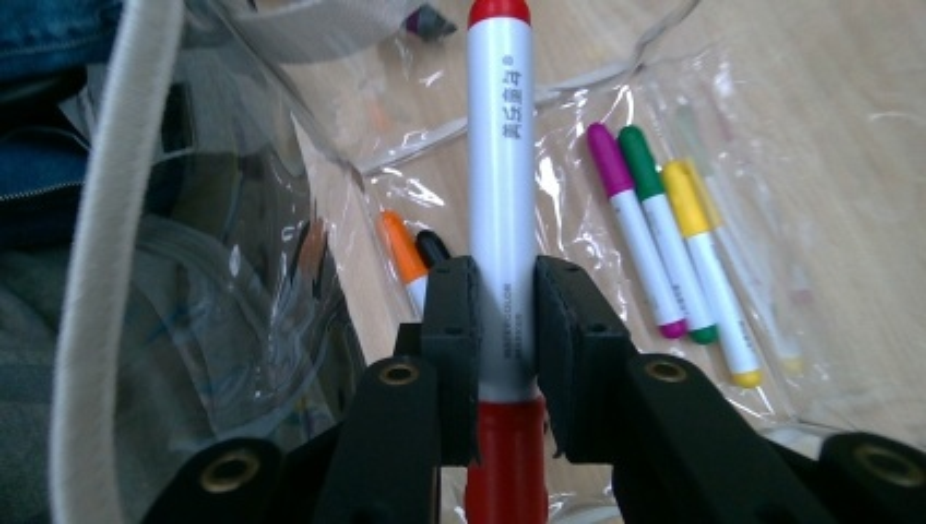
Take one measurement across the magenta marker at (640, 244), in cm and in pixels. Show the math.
True size ≈ 13.2 cm
Opposite edges: (596, 125), (676, 338)
Size in pixels = √((676 − 596)² + (338 − 125)²) = 228 px
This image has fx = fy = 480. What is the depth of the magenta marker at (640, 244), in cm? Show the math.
Distance from the camera = focal length × true size ÷ size in pixels = 480 × 13.2 ÷ 228 = 27.8 cm
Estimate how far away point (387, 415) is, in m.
0.064
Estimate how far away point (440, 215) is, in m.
0.296
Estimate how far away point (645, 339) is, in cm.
27.7
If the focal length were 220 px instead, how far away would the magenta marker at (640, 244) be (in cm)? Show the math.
Distance from the camera = focal length × true size ÷ size in pixels = 220 × 13.2 ÷ 228 = 12.7 cm
